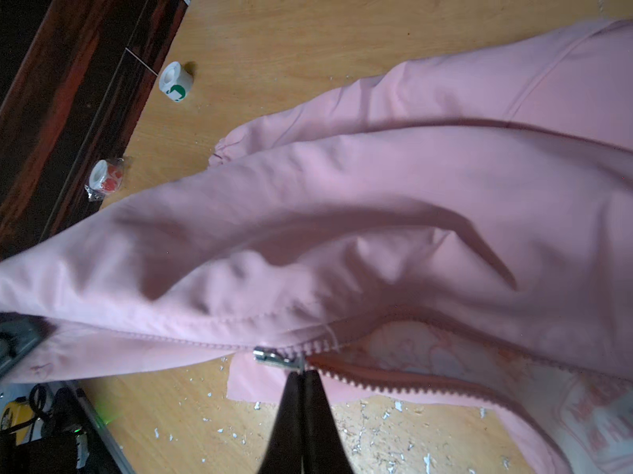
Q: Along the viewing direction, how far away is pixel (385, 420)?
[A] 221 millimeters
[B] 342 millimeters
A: A
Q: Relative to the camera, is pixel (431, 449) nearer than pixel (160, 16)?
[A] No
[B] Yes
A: B
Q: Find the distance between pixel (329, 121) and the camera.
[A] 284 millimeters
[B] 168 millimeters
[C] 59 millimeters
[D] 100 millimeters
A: A
